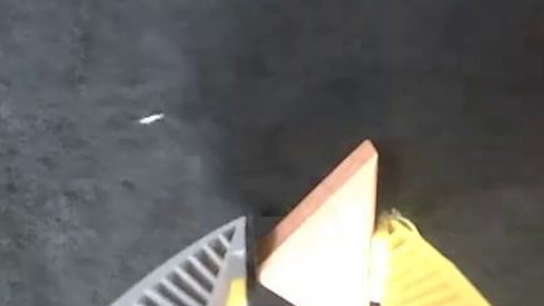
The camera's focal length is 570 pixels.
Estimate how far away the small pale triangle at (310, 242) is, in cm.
11.2
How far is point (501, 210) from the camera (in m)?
0.119
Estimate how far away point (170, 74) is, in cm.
10.1
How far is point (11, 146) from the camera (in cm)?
10.6
